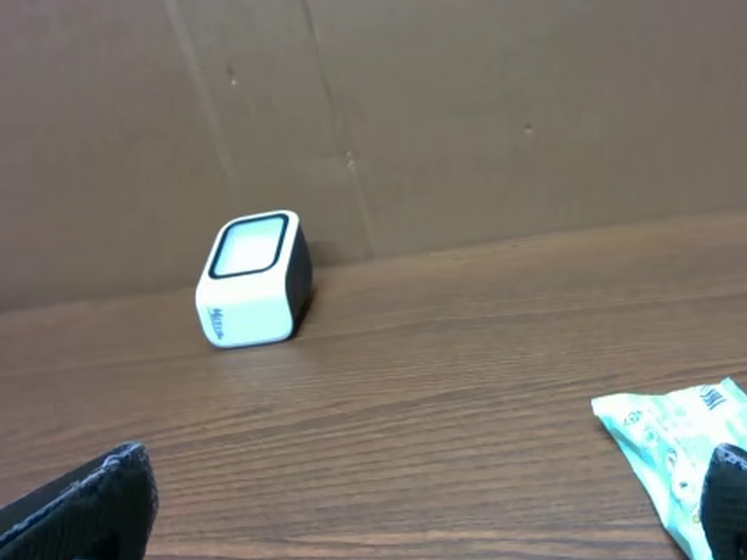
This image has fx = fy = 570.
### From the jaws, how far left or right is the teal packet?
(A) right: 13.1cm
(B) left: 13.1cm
(A) right: 13.1cm

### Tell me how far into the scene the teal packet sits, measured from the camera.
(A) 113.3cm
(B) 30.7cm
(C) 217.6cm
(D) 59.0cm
(B) 30.7cm

